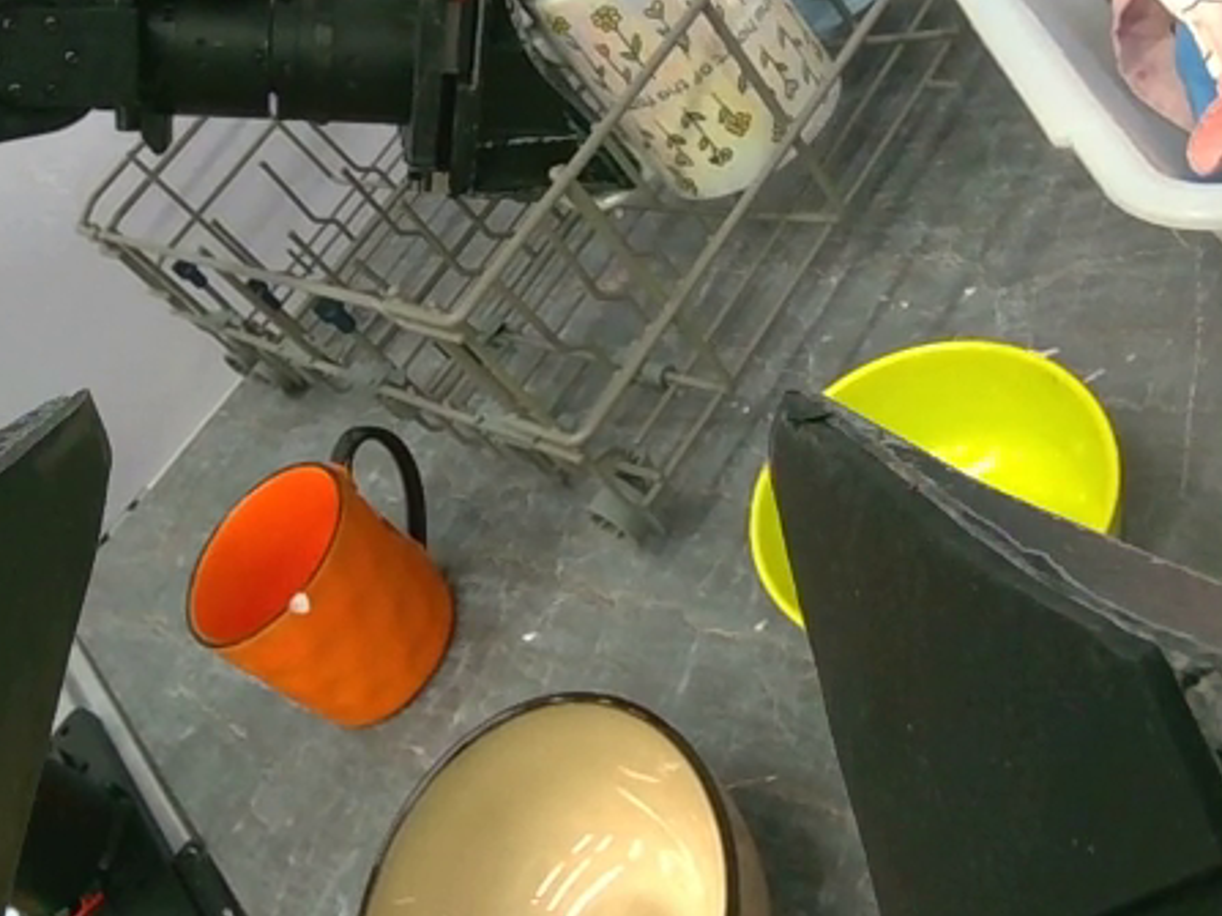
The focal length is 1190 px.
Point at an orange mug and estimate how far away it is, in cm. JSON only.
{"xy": [321, 597], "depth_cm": 46.7}
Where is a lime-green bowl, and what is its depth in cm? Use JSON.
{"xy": [971, 397], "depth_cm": 39.3}
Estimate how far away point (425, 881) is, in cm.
38.0
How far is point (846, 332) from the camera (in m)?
0.49
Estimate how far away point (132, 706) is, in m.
0.64
